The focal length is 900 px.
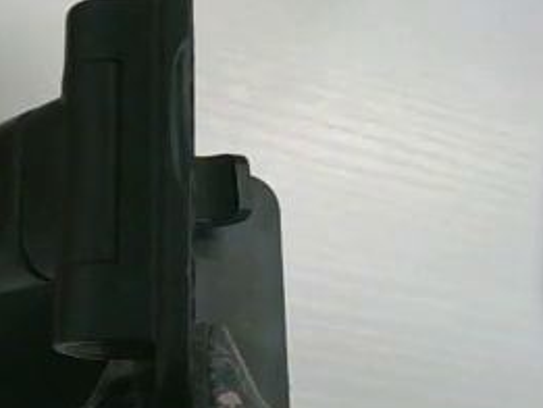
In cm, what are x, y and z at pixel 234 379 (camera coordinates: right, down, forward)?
(-0.5, 2.3, 11.6)

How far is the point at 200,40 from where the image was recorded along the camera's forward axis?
262 millimetres

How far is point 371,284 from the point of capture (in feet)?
0.88

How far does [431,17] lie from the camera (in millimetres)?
286

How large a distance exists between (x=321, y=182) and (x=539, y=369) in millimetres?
88

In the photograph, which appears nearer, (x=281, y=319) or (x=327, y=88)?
(x=281, y=319)

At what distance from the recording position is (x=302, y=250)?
262 mm

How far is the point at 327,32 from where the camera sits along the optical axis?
10.80 inches

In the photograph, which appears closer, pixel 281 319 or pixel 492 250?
pixel 281 319

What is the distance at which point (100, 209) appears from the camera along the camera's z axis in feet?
0.38

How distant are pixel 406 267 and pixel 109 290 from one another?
17.1cm

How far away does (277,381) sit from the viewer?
0.20 metres

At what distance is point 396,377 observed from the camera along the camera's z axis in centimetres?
26.5

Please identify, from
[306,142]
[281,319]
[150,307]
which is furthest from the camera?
[306,142]

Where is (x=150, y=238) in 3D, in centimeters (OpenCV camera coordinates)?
(-1.6, 0.4, 11.3)

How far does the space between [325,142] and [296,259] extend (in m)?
0.04

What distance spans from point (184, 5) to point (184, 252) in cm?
3.4

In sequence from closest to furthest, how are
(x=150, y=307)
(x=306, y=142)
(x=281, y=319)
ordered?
1. (x=150, y=307)
2. (x=281, y=319)
3. (x=306, y=142)

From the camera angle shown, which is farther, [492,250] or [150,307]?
[492,250]

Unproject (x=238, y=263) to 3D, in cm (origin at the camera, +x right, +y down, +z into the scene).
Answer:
(-0.8, 1.3, 19.9)

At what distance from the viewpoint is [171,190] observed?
0.11m

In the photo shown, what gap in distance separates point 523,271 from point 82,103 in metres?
0.19

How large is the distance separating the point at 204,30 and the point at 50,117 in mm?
144
